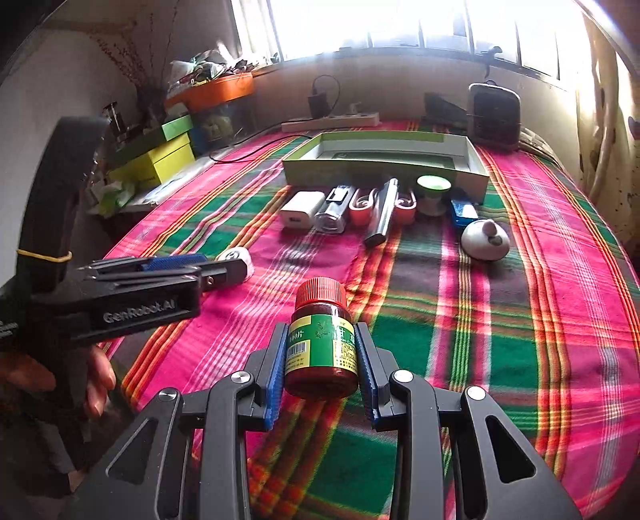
1. With the brown pill bottle as the reference, is the orange tray at [199, 98] to its left or right in the image?
Left.
2. Hey, quick question: would the brown pill bottle be narrow enough for the gripper if the fingers open to 6 cm? Reply YES or NO.
YES.
3. Would a robot that picked up the orange tray at [199, 98] and carried it to the brown pill bottle need to move it farther from the camera or closer to the camera?
Closer.
4. To reach the orange tray at [199, 98], which vertical direction in the picture must the brown pill bottle travel?
Up.
